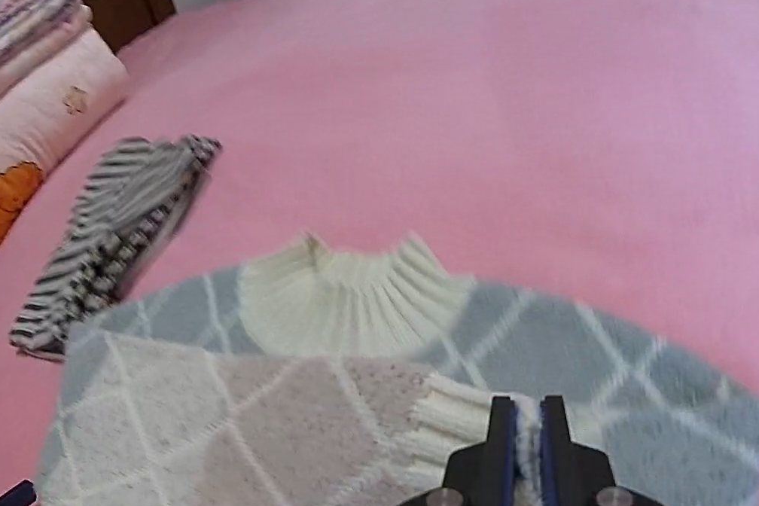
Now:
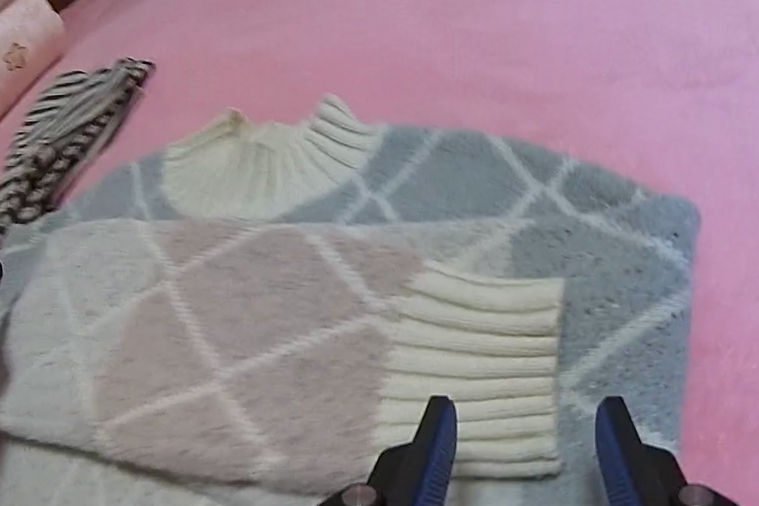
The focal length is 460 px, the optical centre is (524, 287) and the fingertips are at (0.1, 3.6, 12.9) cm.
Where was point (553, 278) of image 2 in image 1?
[642, 472]
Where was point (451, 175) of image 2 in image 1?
[540, 347]
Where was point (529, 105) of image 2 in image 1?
[617, 253]
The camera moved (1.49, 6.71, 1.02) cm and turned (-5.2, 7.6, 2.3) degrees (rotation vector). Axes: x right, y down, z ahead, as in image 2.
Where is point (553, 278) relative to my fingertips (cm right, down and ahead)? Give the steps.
In image 1: (642, 472)
Lens distortion: too large to triangulate
Estimated depth ≈ 18.6 cm
Right of the camera = (x - centre x) · depth / focal length = (553 - 524) · 18.6 / 460 = 1.2 cm
Down from the camera = (y - centre y) · depth / focal length = (278 - 287) · 18.6 / 460 = -0.4 cm
Offset = (right, down, depth) - fingertips = (1.2, -0.4, 18.6) - (0.1, 3.6, 12.9) = (1.1, -4.0, 5.7) cm
Between the fingers? no
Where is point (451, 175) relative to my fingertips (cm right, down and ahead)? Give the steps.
In image 1: (540, 347)
Lens distortion: small
With the camera's turn undone = (540, 347) rotated by (5.2, -7.6, -2.3) degrees = (480, 306)
Disparity in y = 306 - 175 = 131 px
Pixels from centre = 306 - 287 = 19 px
Depth = (focal length · move down - pixels from centre · move ahead) / disparity = (460 · 6.71 - 19 · 1.02) / 131 = (3086.6 - 19.38) / 131 = 3067.22 / 131 = 23.4 cm
Right of the camera = (x - centre x) · depth / focal length = (451 - 524) · 23.4 / 460 = -3.7 cm
Down from the camera = (y - centre y) · depth / focal length = (175 - 287) · 23.4 / 460 = -5.7 cm
Offset = (right, down, depth) - fingertips = (-3.7, -5.7, 23.4) - (0.1, 3.6, 12.9) = (-3.8, -9.3, 10.5) cm
Between the fingers? no
